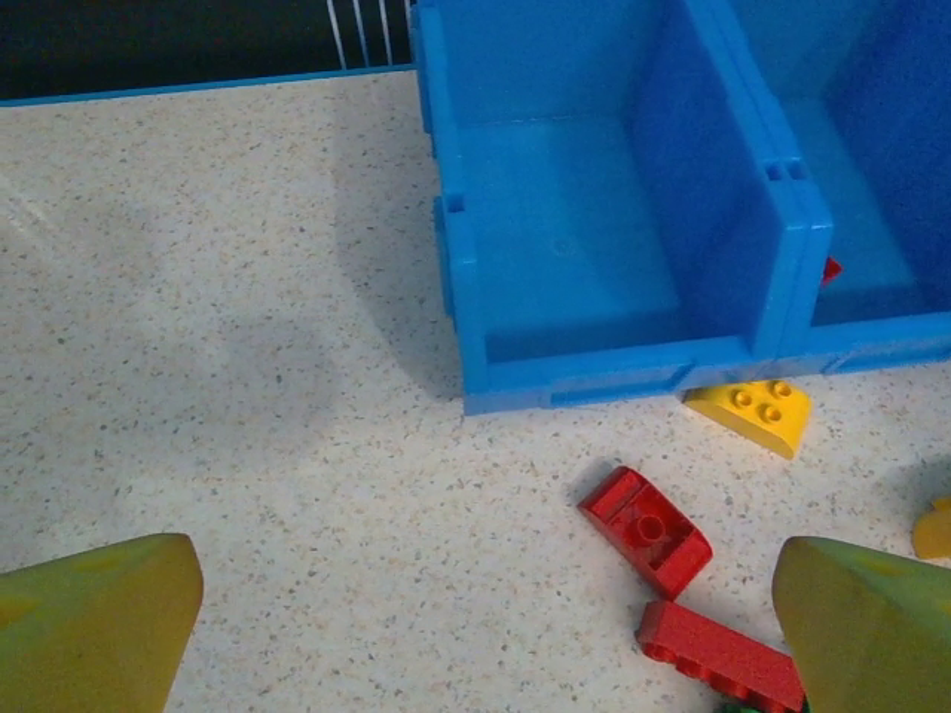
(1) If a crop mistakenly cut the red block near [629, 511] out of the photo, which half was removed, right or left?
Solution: right
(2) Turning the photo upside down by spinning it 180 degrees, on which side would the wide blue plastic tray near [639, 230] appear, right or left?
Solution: left
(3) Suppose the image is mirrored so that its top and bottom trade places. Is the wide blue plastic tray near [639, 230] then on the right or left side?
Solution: right
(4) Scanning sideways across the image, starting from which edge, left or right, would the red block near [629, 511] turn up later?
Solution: left
